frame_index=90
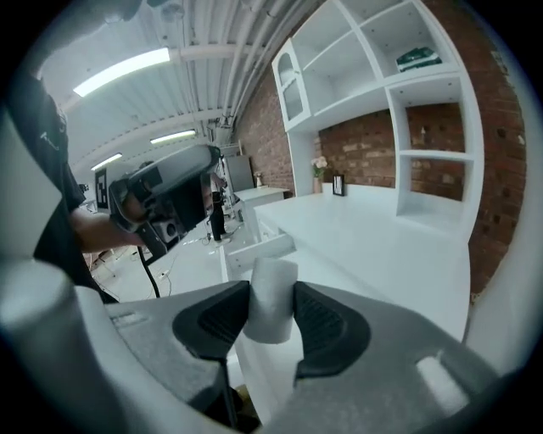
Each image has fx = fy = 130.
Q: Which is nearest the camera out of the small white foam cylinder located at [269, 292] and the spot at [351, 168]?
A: The small white foam cylinder located at [269, 292], I think.
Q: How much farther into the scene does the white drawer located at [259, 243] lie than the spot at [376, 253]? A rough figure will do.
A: Something like 22cm.
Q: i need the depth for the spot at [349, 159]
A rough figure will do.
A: It's about 80cm away.
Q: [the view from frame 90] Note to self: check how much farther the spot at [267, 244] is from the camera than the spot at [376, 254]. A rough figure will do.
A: The spot at [267, 244] is farther by 23cm.
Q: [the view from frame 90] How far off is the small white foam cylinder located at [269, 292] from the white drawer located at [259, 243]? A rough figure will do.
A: It's about 40cm.
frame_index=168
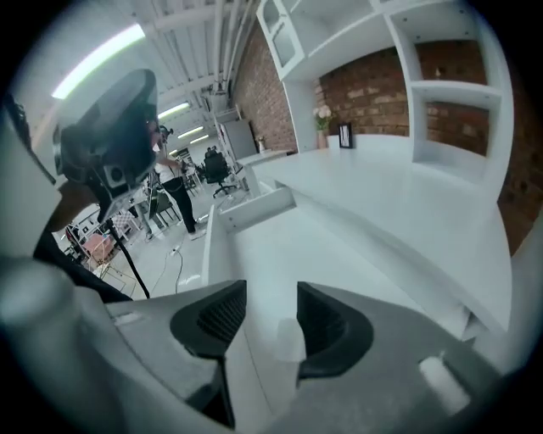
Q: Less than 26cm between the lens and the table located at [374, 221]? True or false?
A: true
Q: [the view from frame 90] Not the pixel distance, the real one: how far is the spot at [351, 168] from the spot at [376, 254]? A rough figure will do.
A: approx 76cm
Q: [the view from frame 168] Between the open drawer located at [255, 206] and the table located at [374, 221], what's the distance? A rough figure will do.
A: It's about 35cm.
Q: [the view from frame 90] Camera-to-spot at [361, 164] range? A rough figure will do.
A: Close to 73cm.
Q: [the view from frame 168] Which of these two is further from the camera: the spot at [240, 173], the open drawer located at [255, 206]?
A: The spot at [240, 173] sits farther back.
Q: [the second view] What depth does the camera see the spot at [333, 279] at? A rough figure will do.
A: 22cm or so.
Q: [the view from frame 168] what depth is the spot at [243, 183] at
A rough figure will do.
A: Looks like 303cm.
